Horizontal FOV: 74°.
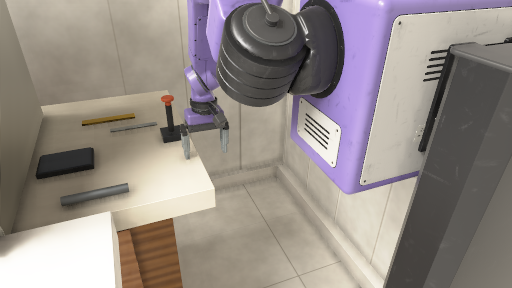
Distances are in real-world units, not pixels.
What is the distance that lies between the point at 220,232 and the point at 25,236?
1.27 meters

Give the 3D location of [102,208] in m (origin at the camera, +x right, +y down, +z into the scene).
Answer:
(-0.336, 0.141, 0.751)

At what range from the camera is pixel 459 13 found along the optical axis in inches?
14.33

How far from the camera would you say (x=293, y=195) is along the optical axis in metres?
2.11

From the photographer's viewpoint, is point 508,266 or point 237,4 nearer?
point 237,4

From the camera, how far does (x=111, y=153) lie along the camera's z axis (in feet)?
3.09

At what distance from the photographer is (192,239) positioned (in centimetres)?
181.8

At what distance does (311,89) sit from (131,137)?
0.74 metres

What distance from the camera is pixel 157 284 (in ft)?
3.33

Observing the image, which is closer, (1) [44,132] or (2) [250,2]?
(2) [250,2]

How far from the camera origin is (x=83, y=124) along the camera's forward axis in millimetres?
1072

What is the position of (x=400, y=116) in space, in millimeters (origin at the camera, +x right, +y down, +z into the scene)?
(171, -33, 407)

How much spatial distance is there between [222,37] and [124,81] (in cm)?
143.6

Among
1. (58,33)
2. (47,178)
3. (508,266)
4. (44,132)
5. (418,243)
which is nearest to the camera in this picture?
(418,243)

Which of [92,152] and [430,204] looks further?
[92,152]

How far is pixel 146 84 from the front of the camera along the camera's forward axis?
5.653 feet

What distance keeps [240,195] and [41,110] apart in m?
1.26

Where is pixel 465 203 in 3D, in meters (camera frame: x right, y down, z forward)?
(0.222, 0.063, 0.364)

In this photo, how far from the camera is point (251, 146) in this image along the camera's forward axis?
2161mm

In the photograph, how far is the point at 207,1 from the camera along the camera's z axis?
0.65 metres

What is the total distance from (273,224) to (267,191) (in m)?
0.29

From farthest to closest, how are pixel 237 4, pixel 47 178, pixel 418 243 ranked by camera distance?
pixel 47 178 > pixel 418 243 > pixel 237 4

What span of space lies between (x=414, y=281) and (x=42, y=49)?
5.373 ft
